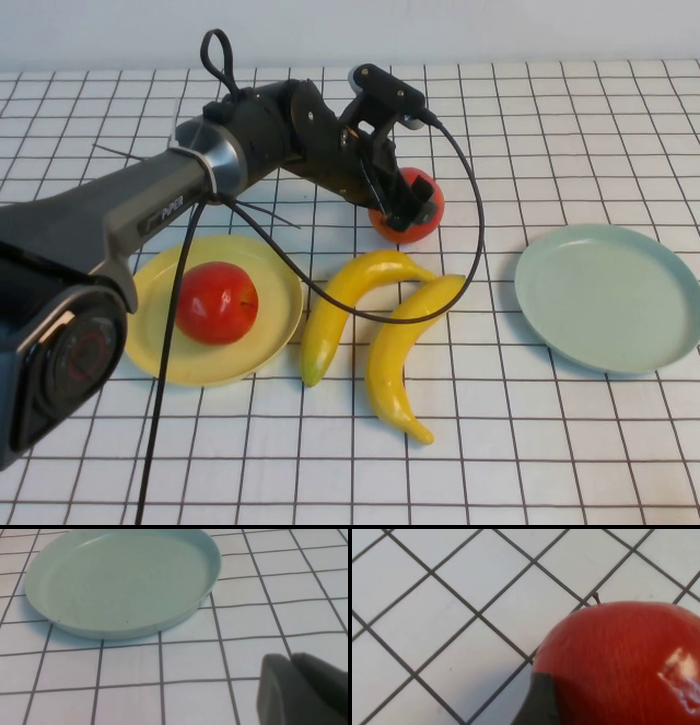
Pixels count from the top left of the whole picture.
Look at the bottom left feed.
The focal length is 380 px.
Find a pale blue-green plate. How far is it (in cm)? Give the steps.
Position in the image: (122, 576)
Edges: (24, 588), (219, 568)
Size in pixels = sqrt((219 - 24)^2 + (588 - 568)^2) = 196 px
True size: about 18.1 cm
Depth = focal length * true size / size in pixels = 380 * 18.1 / 196 = 35.1 cm
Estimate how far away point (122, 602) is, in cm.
34.8
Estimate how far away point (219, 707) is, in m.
0.261
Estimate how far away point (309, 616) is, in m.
0.321
